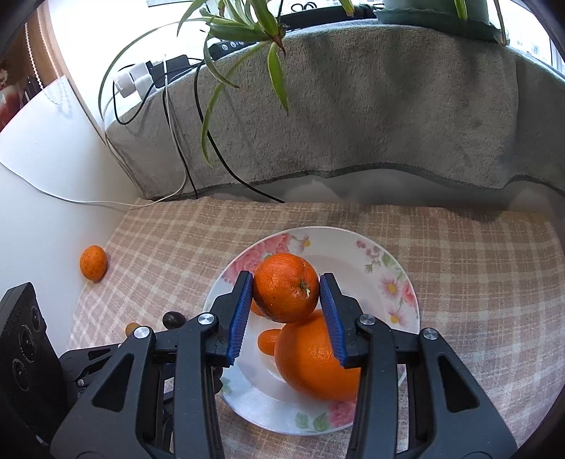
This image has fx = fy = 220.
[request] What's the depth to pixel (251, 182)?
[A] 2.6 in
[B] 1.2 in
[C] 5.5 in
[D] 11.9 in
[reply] D
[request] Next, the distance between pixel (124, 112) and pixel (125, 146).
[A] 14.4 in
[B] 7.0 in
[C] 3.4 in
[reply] C
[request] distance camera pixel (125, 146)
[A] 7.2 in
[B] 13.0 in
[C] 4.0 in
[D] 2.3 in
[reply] B
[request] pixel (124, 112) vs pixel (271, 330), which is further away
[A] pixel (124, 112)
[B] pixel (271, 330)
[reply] A
